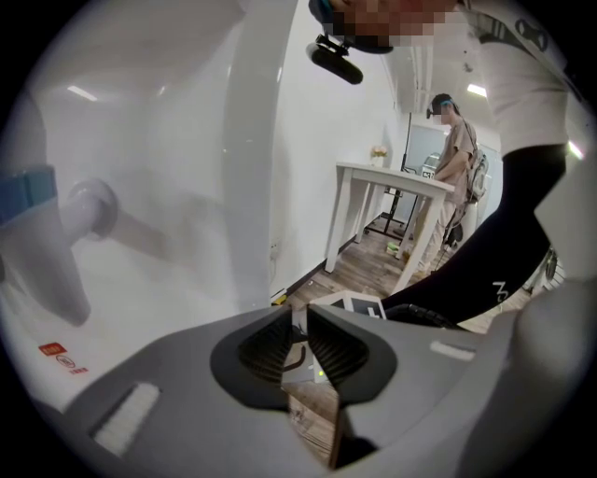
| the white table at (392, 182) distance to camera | 0.595 metres |
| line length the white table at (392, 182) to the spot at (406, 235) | 0.843 metres |
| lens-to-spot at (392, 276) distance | 1.009 metres |
